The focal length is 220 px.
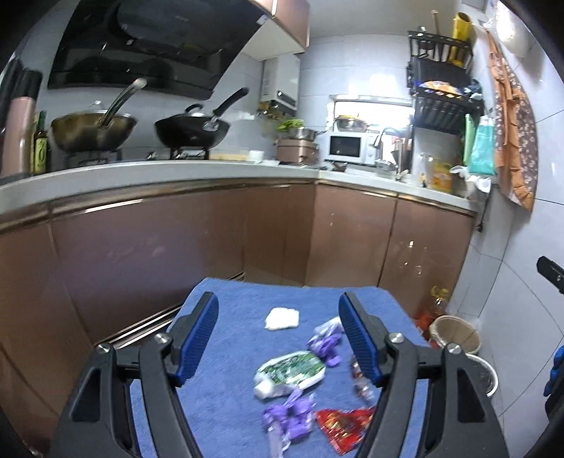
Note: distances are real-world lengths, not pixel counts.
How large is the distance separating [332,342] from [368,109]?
1822 millimetres

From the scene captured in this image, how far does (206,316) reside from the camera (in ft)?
0.323

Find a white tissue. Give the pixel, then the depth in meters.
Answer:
(282, 319), 0.457 meters

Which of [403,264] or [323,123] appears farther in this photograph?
[323,123]

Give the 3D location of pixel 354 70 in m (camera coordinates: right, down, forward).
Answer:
(0.611, -1.354, 1.303)

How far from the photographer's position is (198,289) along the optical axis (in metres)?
0.554

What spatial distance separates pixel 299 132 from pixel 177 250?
1.272 m

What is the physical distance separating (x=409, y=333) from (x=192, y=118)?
91.6 centimetres

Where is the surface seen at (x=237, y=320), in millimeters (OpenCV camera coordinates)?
(-94, 191, 458)

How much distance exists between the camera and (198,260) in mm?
576

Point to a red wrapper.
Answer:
(343, 425)

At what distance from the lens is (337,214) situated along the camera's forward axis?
3.743 ft

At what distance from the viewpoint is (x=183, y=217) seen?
501 millimetres

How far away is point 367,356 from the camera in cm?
7.3

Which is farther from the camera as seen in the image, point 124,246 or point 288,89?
point 288,89

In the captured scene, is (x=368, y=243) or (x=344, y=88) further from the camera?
(x=344, y=88)

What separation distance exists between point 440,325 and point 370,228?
617mm

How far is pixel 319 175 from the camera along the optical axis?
1.129m

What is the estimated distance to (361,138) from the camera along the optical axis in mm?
1405
